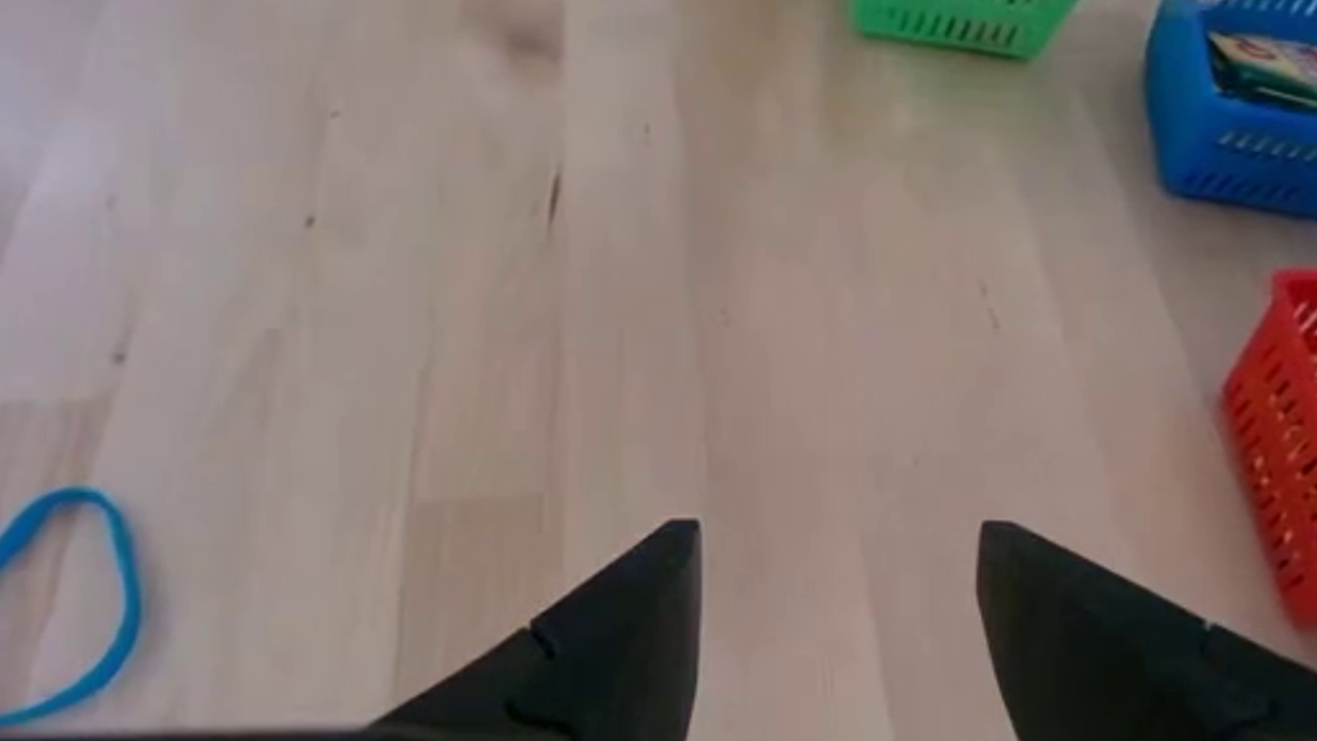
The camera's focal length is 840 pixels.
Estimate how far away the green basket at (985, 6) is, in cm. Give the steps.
Actual size ≈ 9.4 cm
Edges: (854, 8), (1069, 8)
Apparent size = 1069 - 854 = 215 px
Depth = focal length * actual size / apparent size = 840 * 9.4 / 215 = 36.7 cm
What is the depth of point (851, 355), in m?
0.304
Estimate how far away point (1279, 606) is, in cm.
27.5
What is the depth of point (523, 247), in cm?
31.0
